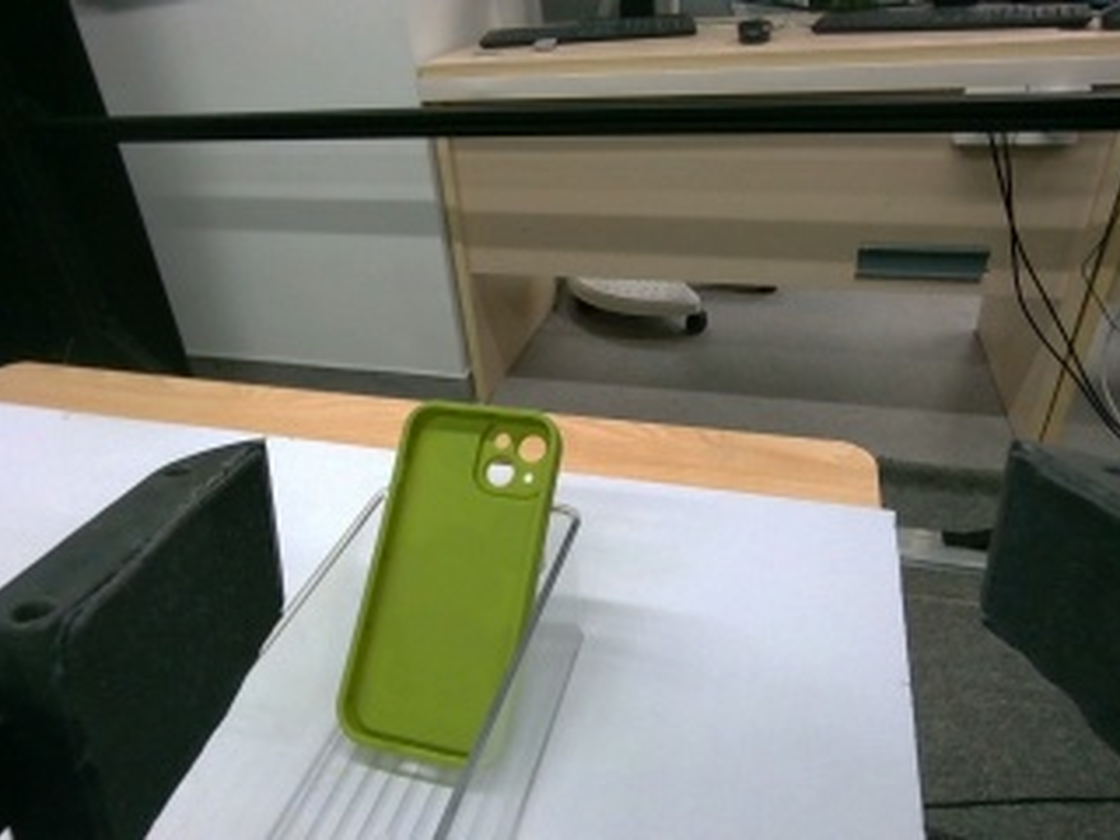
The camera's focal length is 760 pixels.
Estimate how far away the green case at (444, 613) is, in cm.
32.7
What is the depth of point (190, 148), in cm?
163.0
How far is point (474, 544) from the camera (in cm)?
33.8
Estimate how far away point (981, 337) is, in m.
1.876
